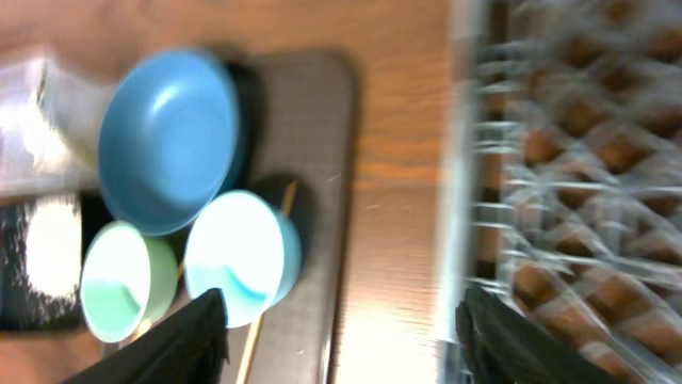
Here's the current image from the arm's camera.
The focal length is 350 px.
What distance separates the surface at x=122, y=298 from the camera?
Around 0.417m

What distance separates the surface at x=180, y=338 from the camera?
Around 0.066m

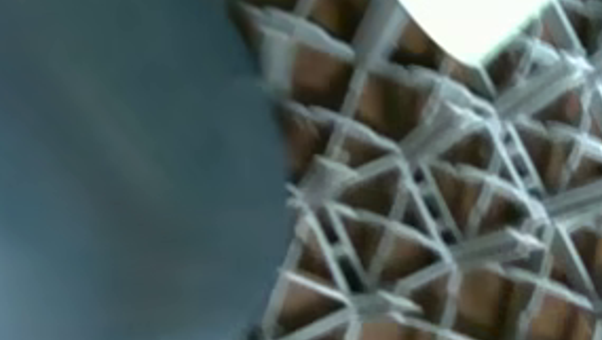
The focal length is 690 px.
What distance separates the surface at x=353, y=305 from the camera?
Around 0.308m

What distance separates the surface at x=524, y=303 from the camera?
Around 0.320m

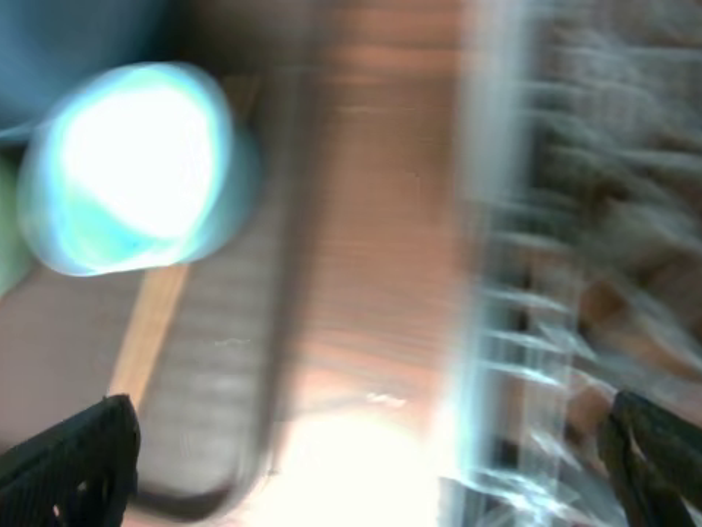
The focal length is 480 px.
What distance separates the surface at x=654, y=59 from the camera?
Around 0.237m

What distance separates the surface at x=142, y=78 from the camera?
Around 0.273m

